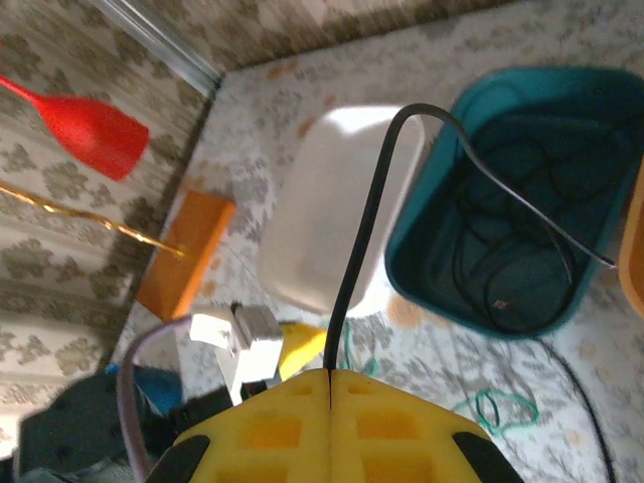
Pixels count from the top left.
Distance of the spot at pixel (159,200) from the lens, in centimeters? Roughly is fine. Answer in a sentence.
The camera sees the spot at pixel (159,200) at a depth of 80 centimeters.

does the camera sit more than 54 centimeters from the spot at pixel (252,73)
Yes.

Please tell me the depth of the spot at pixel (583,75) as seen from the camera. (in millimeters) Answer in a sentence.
The distance from the camera to the spot at pixel (583,75) is 332 millimeters.

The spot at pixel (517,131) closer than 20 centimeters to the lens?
No.

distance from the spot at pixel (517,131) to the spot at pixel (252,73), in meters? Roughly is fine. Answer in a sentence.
Going straight from the spot at pixel (517,131) to the spot at pixel (252,73) covers 0.52 meters.

